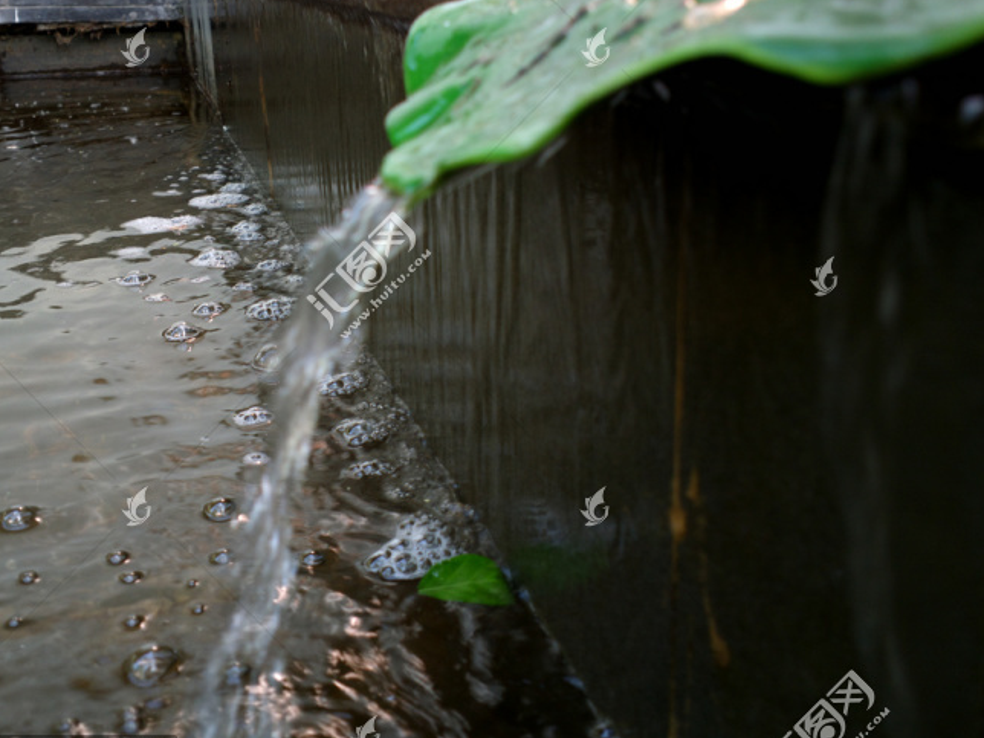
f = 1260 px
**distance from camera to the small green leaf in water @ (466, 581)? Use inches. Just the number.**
26.5

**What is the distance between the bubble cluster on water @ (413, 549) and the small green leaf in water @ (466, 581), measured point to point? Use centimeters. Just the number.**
5.2

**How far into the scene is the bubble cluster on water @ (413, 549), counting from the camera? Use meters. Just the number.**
0.716

